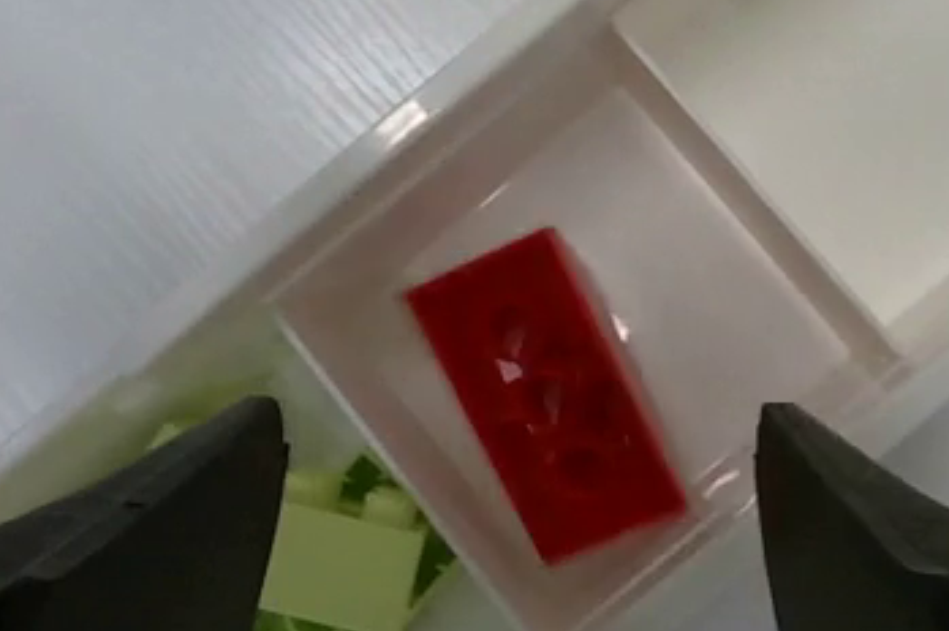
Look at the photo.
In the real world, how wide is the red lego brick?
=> 3.1 centimetres
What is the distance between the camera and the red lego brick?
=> 20.1 centimetres
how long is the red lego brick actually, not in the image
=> 5.8 centimetres
